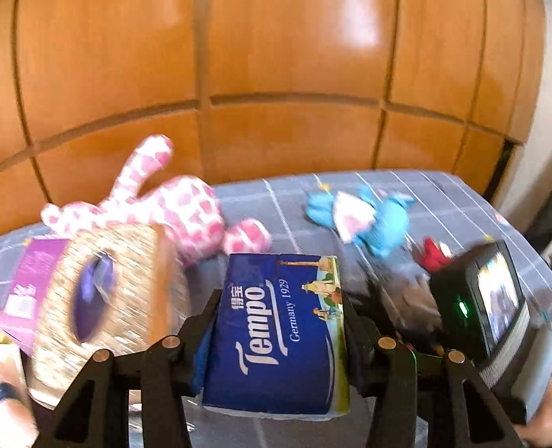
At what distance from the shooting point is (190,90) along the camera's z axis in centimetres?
35.5

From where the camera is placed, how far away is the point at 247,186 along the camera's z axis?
0.455 metres

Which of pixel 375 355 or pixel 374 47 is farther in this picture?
pixel 374 47

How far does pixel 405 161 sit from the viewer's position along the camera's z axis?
587 millimetres

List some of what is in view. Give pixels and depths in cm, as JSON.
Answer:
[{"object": "silver tissue box", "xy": [113, 295], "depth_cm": 13.8}, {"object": "Tempo tissue pack", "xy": [280, 335], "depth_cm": 8.6}, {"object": "bedspread", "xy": [460, 208], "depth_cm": 45.3}]

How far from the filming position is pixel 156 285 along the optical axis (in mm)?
159

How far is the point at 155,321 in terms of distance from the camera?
137mm

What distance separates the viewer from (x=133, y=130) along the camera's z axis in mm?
361

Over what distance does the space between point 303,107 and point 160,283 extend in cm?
40.6

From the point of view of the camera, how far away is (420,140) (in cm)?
55.6

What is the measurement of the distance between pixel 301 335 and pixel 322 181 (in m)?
0.420

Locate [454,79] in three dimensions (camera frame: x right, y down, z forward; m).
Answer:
(0.490, -0.406, 0.451)

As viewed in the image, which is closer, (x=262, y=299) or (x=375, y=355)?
(x=375, y=355)

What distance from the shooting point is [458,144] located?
23.78 inches

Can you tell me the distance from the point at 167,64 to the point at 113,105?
11.8 cm

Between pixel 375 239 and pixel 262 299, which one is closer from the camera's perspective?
pixel 262 299

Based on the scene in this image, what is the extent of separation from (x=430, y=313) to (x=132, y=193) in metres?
0.370

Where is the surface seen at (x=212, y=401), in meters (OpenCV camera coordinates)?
(-0.022, 0.060, 0.065)
